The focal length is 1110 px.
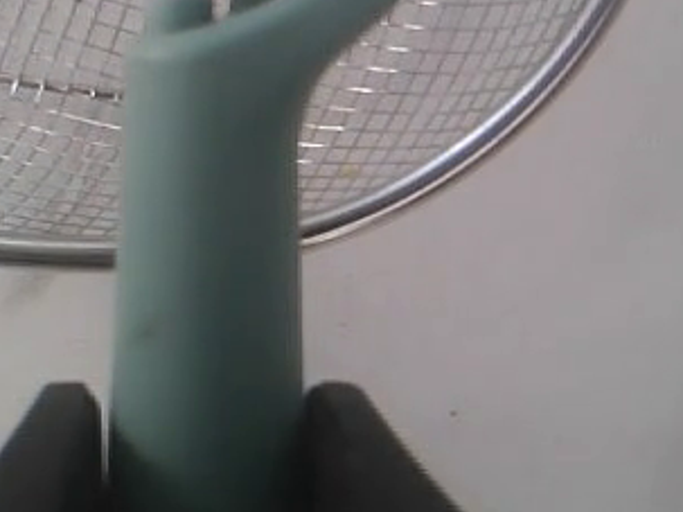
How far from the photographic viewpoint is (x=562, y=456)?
0.887 ft

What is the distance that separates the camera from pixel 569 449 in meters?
0.271

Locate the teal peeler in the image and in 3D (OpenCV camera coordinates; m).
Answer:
(208,384), at (-0.013, 0.012, 0.105)

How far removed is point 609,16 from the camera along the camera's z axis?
0.218 metres

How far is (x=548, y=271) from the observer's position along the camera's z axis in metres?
0.274

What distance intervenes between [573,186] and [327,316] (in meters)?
0.066

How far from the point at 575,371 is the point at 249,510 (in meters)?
0.178

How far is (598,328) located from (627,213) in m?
0.028

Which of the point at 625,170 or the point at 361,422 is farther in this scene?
the point at 625,170

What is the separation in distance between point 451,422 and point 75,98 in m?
0.123

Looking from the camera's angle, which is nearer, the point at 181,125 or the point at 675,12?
the point at 181,125

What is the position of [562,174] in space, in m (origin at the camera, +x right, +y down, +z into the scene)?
(0.052, -0.020, 0.275)

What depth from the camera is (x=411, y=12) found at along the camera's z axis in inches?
10.88

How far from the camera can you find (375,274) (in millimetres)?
274

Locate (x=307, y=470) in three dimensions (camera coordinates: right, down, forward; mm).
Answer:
(-3, 21, 109)

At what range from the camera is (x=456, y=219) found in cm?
27.5

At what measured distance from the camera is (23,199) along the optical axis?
0.274 m

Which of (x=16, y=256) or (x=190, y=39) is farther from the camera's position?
(x=16, y=256)
